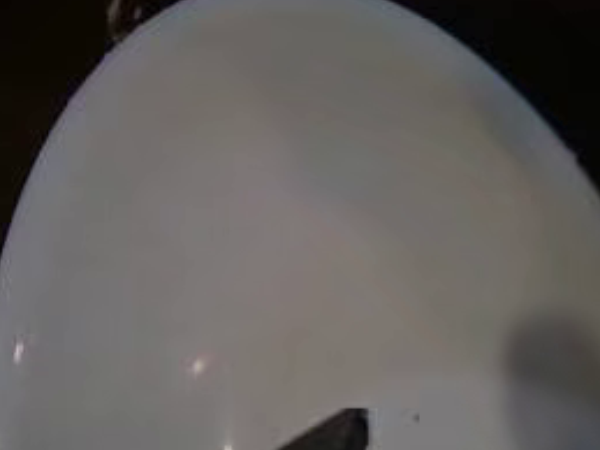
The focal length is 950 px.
Please identify which of the surface at column 496, row 404 and the surface at column 38, row 342 is nearest the camera.
The surface at column 496, row 404.
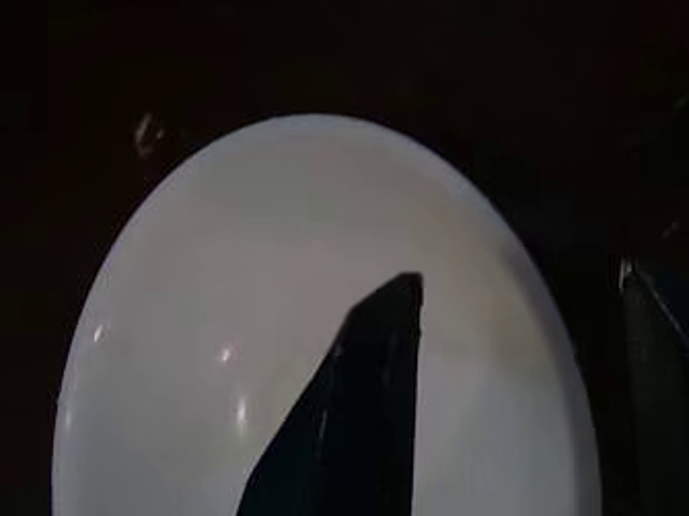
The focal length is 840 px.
Please identify which of the surface at column 385, row 292 and the surface at column 179, row 360 is nearest the camera.
The surface at column 385, row 292.
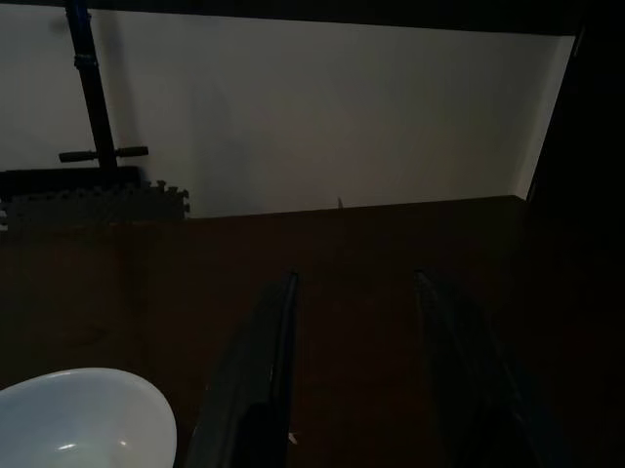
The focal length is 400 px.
Please identify which of the surface at column 151, row 200 and the surface at column 500, row 367 is nearest the camera.
The surface at column 500, row 367.
